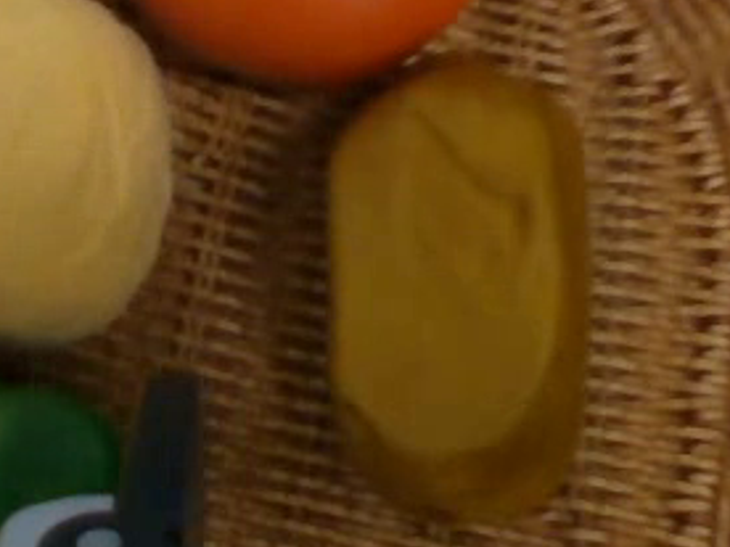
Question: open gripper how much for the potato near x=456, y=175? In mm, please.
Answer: Best guess: 48 millimetres.

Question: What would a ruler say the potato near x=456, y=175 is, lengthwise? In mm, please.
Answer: My estimate is 88 millimetres.

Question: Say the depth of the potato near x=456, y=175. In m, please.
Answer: I'd estimate 0.295 metres.

